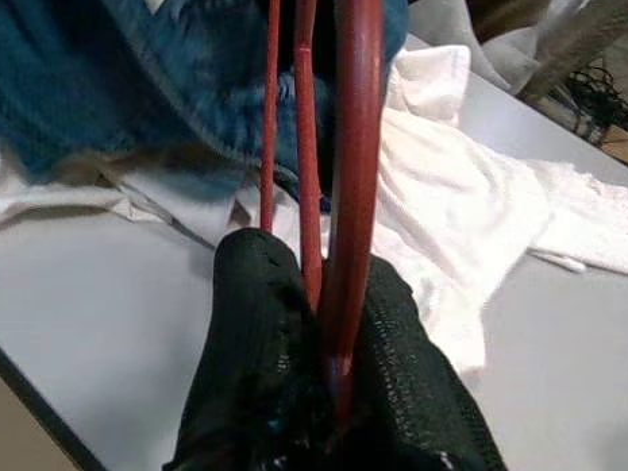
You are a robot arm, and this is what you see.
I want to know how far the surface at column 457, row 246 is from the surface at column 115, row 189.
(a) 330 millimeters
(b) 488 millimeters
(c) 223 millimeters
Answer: c
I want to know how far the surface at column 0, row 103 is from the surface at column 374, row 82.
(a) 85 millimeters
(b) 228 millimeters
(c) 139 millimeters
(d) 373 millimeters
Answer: b
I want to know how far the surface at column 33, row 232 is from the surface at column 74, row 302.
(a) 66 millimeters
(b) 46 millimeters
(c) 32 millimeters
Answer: b
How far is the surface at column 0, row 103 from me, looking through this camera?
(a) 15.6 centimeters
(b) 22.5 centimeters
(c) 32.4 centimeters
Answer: b
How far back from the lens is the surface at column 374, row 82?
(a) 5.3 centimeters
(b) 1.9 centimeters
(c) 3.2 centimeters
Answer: a
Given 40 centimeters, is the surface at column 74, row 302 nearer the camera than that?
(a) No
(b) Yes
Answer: b
